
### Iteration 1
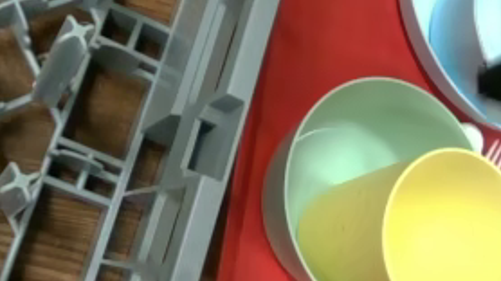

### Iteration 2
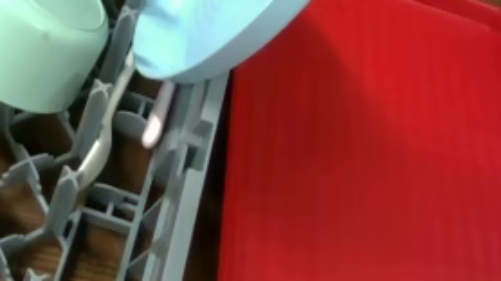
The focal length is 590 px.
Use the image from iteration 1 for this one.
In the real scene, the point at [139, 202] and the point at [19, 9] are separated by 9.6 centimeters, point to point.
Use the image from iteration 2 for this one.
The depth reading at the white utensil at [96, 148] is 32.3 centimeters.
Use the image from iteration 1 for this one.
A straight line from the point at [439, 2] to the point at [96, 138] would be 23.0 centimeters long.
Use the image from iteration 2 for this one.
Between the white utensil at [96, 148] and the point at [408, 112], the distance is 27.9 centimeters.
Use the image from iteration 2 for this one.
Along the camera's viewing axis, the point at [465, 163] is 50.2 centimeters out.
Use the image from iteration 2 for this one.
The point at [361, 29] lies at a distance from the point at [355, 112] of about 8.5 centimeters.
